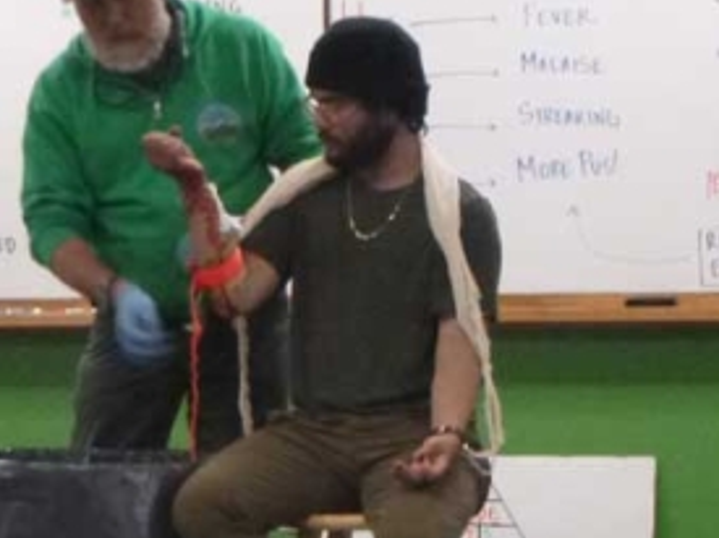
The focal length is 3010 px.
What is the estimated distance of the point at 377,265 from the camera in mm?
4479

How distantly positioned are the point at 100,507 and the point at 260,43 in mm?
855

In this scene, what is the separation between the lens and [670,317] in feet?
20.8

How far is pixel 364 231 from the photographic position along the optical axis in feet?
14.8

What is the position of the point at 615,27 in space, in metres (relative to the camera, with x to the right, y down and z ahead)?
(0.54, -0.51, 6.39)

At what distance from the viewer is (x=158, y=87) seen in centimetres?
474

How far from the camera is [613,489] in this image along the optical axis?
253 inches

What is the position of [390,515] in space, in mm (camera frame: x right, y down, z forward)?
(45, 353, 4301)

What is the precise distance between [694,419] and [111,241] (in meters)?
1.99

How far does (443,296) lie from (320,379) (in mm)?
228

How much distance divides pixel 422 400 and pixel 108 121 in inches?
27.5

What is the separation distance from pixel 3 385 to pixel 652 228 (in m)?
1.54

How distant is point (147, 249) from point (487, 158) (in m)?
1.82

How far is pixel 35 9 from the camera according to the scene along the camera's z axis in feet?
22.3

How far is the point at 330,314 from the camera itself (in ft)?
14.8

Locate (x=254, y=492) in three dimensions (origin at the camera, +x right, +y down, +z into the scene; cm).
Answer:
(-15, 32, 435)

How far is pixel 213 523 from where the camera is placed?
170 inches

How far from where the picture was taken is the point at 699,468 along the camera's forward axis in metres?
6.41
